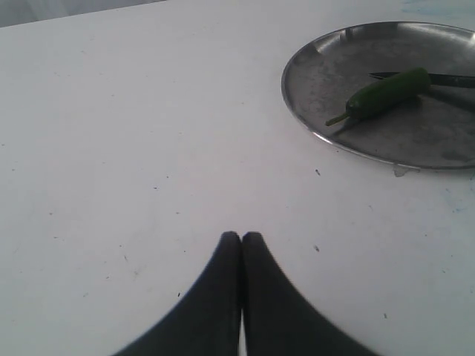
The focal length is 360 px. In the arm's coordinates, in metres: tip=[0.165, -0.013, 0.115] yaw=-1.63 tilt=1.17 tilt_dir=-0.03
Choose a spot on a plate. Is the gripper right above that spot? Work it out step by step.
Plate: pixel (326, 136)
Spot straight below the gripper: below the image
Gap right in the image ≈ 0.074 m
Gap up in the image ≈ 0.193 m
Image right, in the arm's axes = (cos(yaw), sin(yaw)) = (cos(-1.63), sin(-1.63)) = (-0.059, -0.998)
Image up, in the arm's axes = (-sin(yaw), cos(yaw)) = (0.998, -0.059)
Move = gap right × image right + gap up × image up = 0.074 × (-0.059, -0.998) + 0.193 × (0.998, -0.059) = (0.188, -0.085) m
New position = tip + move = (0.165, -0.013) + (0.188, -0.085) = (0.353, -0.098) m
Length of the move = √(0.188² + (-0.085)²) = 0.206 m
Lined up (within 0.02 m)? 0.206 ≥ 0.02, so no
